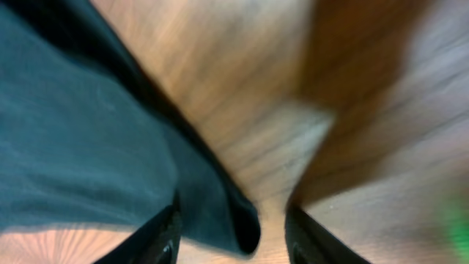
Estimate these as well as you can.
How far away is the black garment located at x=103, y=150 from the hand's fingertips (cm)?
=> 5.7 cm
